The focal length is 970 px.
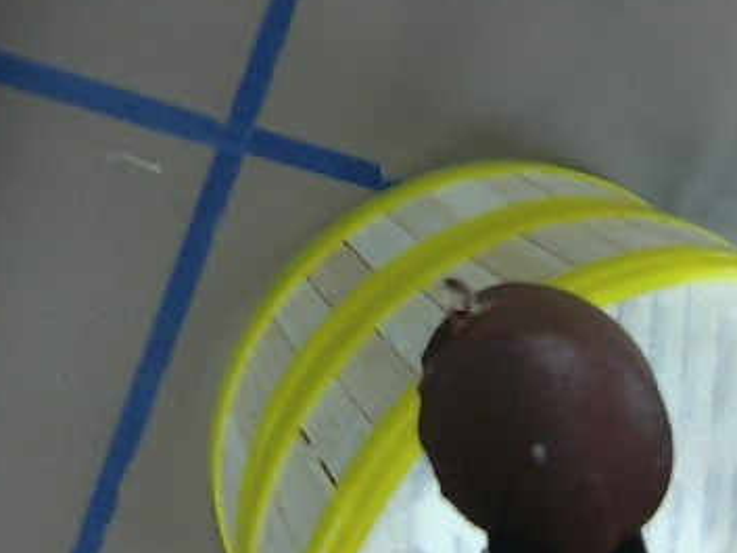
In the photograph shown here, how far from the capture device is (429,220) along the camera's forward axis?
0.327m

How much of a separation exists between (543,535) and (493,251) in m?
0.162

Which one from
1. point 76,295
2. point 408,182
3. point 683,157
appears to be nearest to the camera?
point 76,295

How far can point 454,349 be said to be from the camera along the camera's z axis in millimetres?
147

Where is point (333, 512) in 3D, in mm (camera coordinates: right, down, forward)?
(-9, 61, 259)

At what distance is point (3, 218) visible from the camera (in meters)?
0.320

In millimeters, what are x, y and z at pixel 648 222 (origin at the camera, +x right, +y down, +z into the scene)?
(90, -17, 303)

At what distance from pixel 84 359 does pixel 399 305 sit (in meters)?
0.118

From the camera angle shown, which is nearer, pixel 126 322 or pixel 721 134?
pixel 126 322

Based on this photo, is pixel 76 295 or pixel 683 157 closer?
pixel 76 295

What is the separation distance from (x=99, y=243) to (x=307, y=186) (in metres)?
0.072

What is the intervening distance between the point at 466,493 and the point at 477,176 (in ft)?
0.729

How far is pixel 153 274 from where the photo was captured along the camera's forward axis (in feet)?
1.121

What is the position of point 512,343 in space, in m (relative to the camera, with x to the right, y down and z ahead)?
(0.021, 0.010, 0.141)

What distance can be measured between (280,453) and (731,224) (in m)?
0.236

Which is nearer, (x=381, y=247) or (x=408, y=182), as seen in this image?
(x=381, y=247)

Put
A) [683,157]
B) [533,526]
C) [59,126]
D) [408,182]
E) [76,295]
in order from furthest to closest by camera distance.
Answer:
1. [683,157]
2. [408,182]
3. [76,295]
4. [59,126]
5. [533,526]

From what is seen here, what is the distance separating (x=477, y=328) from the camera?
146 mm

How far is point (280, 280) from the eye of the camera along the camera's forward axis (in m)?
0.353

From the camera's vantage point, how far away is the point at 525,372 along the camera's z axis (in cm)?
13.9

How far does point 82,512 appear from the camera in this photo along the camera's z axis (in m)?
0.363

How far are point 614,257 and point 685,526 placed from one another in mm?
131

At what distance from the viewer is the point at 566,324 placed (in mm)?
142
